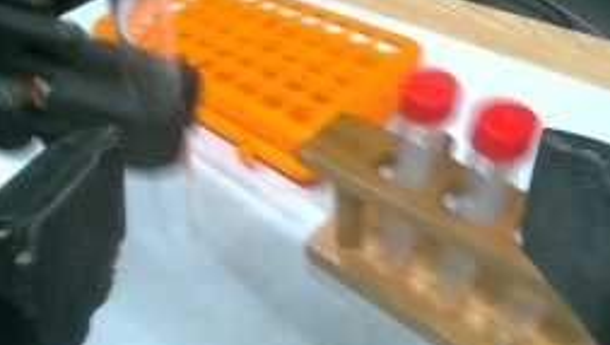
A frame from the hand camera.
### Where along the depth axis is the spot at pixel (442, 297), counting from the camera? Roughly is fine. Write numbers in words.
Two hundred fifty-nine millimetres

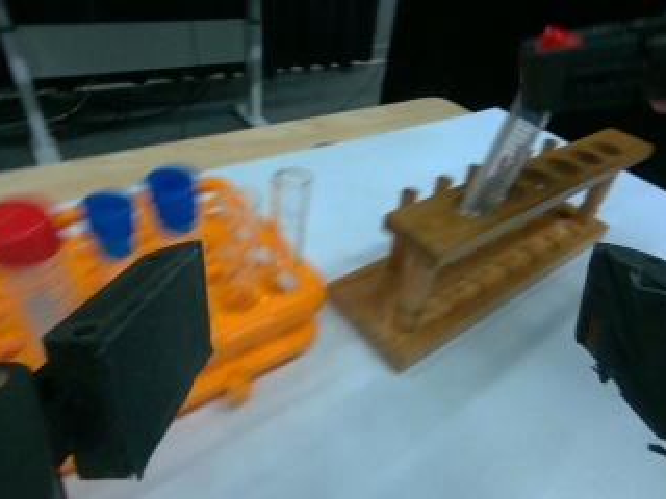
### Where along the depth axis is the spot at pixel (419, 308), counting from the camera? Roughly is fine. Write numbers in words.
Two hundred thirty-seven millimetres

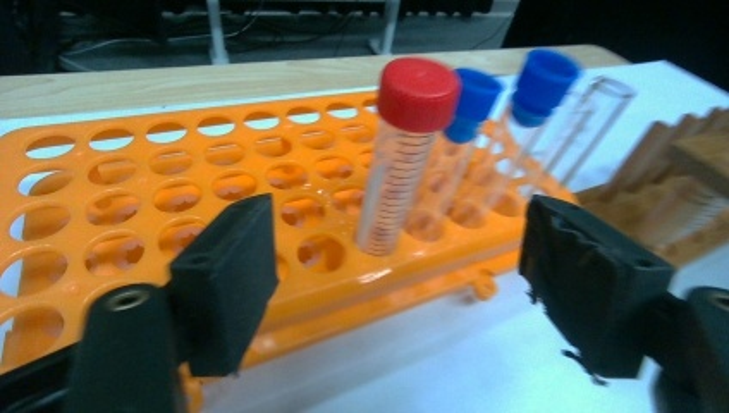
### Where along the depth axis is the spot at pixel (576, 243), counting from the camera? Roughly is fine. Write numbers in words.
Seventy-five millimetres

